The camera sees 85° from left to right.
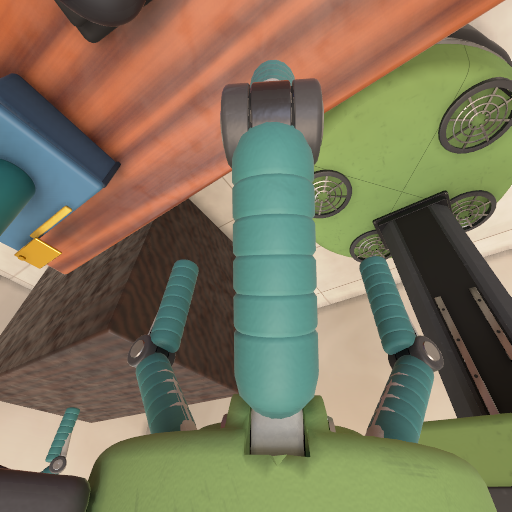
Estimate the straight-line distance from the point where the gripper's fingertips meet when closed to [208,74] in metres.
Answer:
0.272

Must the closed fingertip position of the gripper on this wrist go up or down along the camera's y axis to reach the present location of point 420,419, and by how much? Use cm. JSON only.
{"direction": "down", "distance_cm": 6.8}

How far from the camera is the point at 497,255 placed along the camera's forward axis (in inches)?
44.67

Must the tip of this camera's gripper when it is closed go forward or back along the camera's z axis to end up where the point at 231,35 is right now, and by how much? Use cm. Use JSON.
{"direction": "forward", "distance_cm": 15.9}

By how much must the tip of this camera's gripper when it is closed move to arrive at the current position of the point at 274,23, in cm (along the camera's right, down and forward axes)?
(0.9, -21.8, 15.0)

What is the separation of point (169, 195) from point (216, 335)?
0.519 m

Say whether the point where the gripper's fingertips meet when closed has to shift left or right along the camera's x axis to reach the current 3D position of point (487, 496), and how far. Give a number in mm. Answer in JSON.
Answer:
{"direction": "right", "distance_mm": 27}

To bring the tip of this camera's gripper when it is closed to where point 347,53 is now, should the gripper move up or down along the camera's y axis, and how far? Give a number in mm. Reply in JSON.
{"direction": "up", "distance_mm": 200}

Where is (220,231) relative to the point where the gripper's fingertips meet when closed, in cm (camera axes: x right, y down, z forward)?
(-14.6, -7.9, 95.0)

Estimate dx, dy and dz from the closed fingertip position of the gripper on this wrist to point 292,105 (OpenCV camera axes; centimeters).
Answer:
(-0.4, -0.8, -8.8)

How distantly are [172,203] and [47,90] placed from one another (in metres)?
0.198

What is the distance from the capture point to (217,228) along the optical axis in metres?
1.071

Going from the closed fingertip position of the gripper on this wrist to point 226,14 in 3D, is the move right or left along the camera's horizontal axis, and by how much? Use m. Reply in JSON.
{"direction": "left", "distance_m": 0.039}

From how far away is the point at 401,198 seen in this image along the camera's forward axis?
679 mm

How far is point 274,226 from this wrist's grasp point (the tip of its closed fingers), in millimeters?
92

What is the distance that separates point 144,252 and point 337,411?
3.218ft

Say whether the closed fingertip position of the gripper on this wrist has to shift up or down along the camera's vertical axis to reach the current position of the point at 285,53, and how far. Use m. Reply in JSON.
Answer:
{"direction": "up", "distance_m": 0.201}

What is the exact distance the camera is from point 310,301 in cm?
4.2

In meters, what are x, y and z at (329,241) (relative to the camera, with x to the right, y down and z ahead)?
(0.209, -0.041, 0.796)

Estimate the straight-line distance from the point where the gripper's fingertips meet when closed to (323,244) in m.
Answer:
0.701
